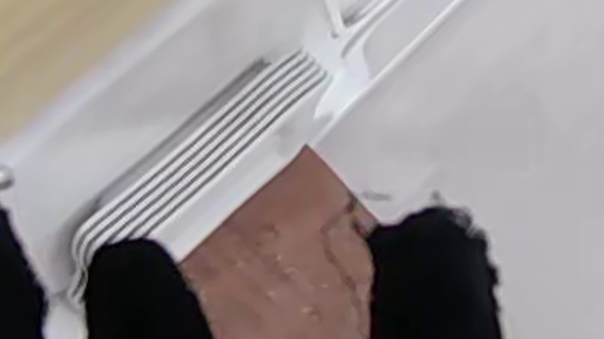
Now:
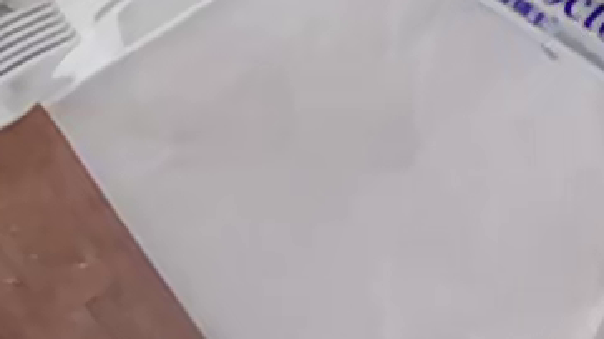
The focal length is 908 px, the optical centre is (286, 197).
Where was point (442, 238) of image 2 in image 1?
out of view
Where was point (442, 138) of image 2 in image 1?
out of view
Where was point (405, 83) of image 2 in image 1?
out of view
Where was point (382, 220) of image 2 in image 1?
out of view
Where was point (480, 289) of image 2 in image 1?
out of view
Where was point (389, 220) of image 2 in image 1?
out of view
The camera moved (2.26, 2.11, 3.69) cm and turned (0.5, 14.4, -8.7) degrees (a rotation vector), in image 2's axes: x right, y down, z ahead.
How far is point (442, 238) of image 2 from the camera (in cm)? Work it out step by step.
Match in image 1: out of view, so can't triangulate
Depth by eye ≈ 84.2 cm
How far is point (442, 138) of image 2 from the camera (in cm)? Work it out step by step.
Match in image 1: out of view, so can't triangulate
Depth by eye ≈ 86.0 cm
